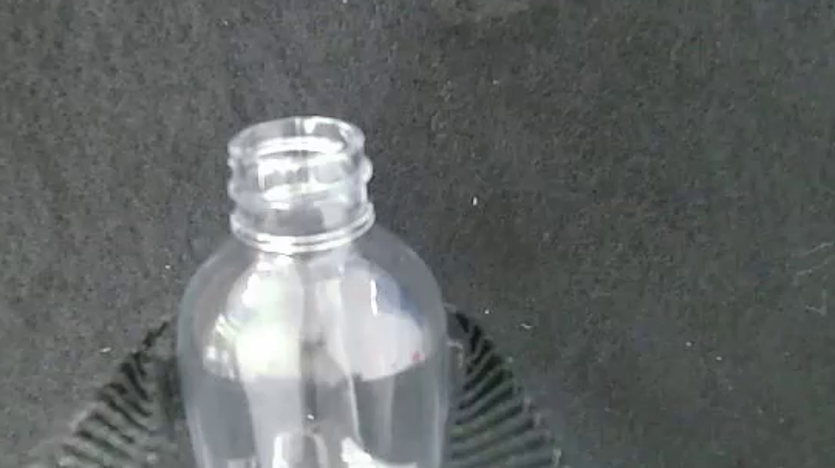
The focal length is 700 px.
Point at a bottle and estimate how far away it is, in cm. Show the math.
Location: (311, 345)
Opposite edges: (180, 369), (446, 369)
Apparent span = 446 - 180 = 266 px
Real span ≈ 4.2 cm
Depth = focal length * real span / apparent span = 700 * 4.2 / 266 = 11.1 cm
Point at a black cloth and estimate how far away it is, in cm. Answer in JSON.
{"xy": [610, 155], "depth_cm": 15.1}
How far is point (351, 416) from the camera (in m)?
0.105
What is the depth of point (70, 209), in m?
0.153
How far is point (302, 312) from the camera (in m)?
0.104
